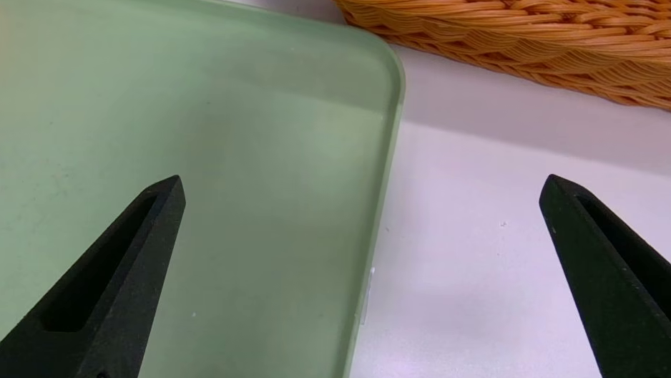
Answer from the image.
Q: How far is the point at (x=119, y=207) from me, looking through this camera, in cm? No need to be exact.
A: 24 cm.
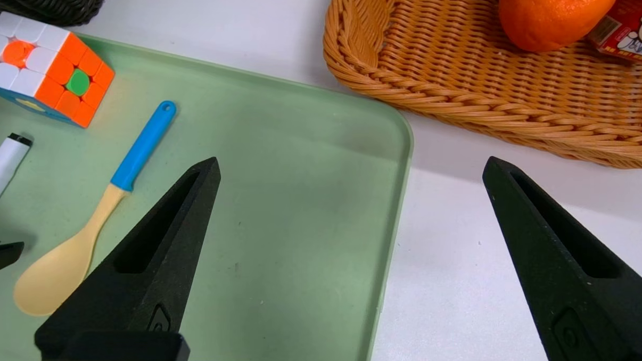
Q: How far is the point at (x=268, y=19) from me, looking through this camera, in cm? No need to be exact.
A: 31 cm.
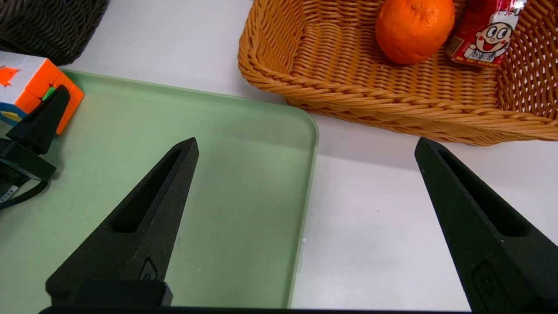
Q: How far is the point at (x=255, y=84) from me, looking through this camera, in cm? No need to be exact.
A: 23 cm.
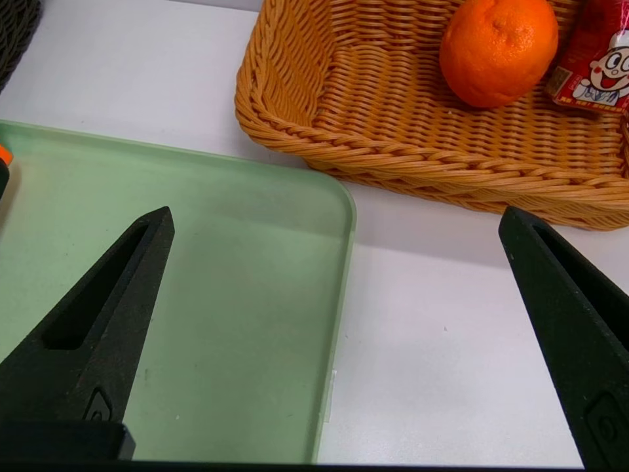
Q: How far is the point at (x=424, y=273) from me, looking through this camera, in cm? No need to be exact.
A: 28 cm.
